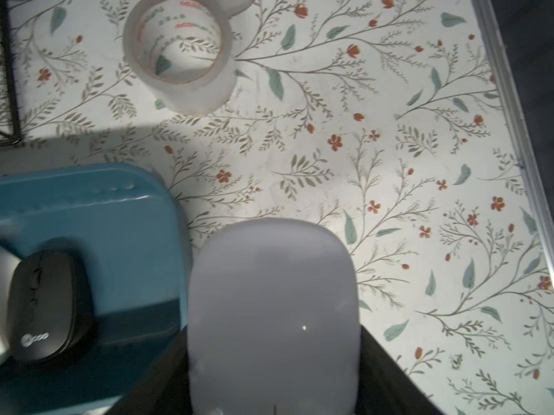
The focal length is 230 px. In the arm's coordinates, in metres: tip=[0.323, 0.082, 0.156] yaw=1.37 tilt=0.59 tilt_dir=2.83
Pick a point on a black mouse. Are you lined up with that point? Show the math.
Black mouse: pixel (50, 307)
Spot straight below the gripper: (279, 336)
Offset right in the image ~ -0.189 m
Offset up in the image ~ -0.021 m (measured parallel to the ground, though from here the point appears above the landing spot)
Image right, in the arm's axes = (cos(yaw), sin(yaw)) = (cos(1.37), sin(1.37)) = (0.199, 0.980)
Image up, in the arm's axes = (-sin(yaw), cos(yaw)) = (-0.980, 0.199)
Move = offset right * image right + offset up * image up = -0.189 * (0.199, 0.980) + (-0.021) * (-0.980, 0.199) = (-0.017, -0.189) m
Goal = tip + move = (0.323, 0.082) + (-0.017, -0.189) = (0.306, -0.107) m
Length of the move = sqrt((-0.017)**2 + (-0.189)**2) = 0.190 m
Lined up (within 0.02 m)? 0.190 >= 0.02, so no
